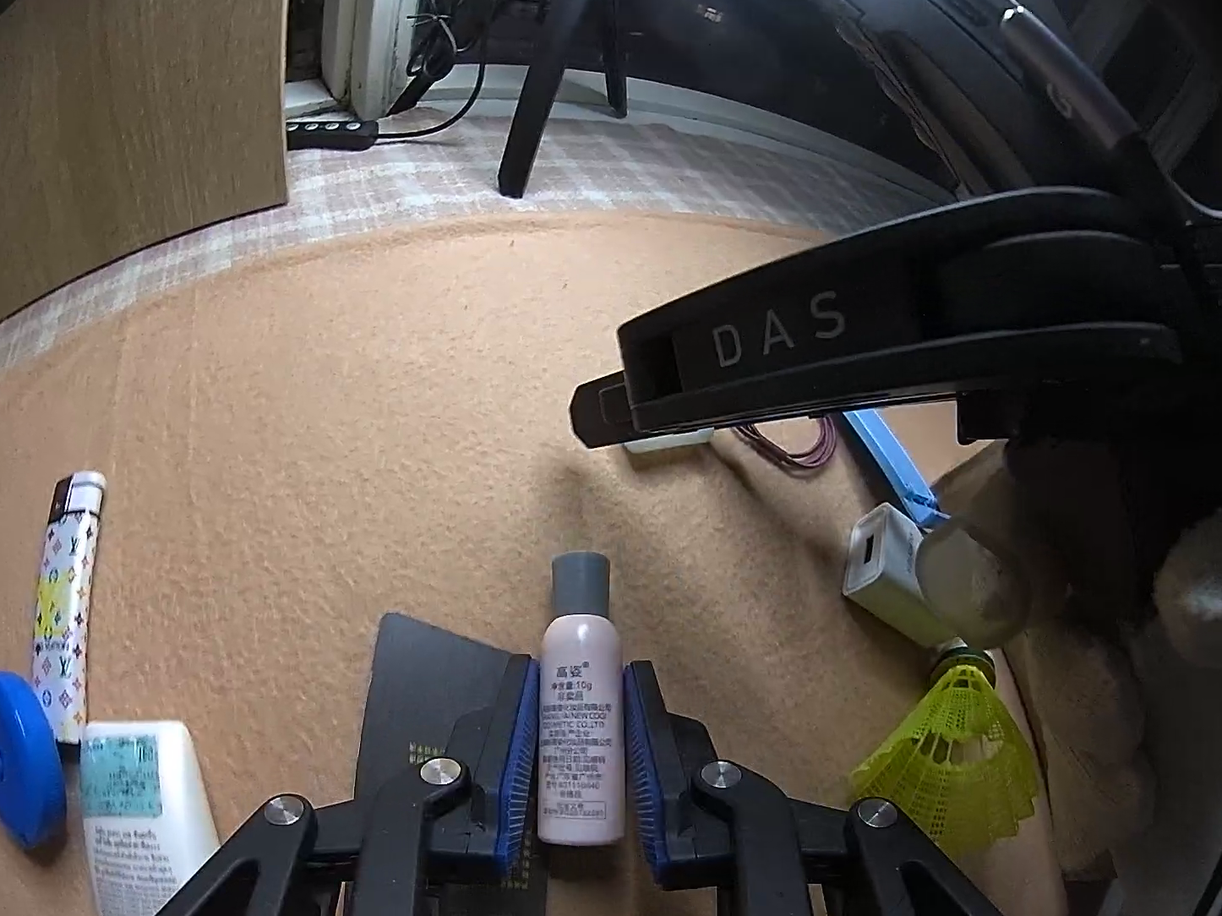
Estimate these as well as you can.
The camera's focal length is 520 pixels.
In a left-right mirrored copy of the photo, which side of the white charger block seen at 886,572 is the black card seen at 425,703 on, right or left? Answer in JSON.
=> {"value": "right"}
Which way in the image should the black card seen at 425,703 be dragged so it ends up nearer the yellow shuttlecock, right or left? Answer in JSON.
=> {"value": "right"}
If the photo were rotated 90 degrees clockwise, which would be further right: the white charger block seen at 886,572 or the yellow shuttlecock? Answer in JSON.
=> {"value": "the white charger block"}
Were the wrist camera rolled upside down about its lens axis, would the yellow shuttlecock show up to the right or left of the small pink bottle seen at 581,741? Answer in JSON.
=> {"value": "left"}
